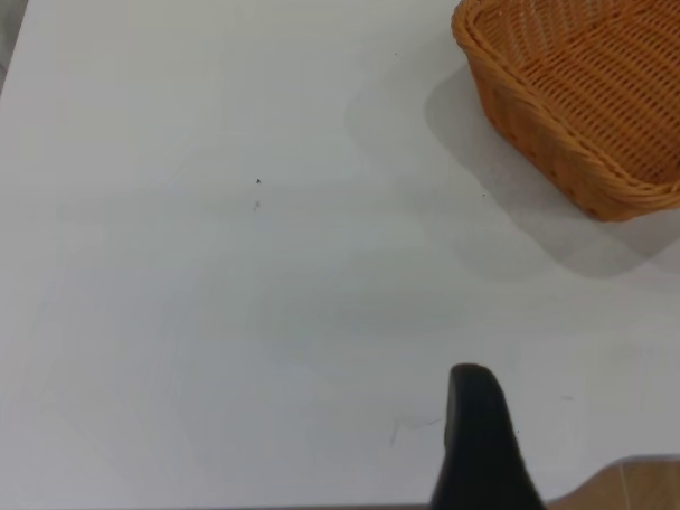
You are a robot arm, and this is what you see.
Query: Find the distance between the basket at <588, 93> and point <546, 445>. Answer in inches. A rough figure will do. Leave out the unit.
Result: 10
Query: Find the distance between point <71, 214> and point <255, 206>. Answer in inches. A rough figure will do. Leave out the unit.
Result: 5
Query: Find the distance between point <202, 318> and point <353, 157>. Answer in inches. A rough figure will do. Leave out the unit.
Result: 7
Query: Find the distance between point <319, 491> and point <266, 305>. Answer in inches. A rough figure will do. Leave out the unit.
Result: 5
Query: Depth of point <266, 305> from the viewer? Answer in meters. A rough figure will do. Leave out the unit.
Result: 0.47
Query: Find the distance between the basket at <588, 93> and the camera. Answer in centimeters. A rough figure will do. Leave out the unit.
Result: 52
